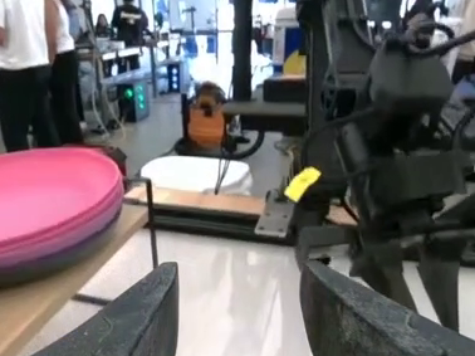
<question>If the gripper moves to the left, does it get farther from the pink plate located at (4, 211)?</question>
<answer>No.</answer>
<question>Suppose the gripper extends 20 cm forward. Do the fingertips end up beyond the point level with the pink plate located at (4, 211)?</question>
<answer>No.</answer>
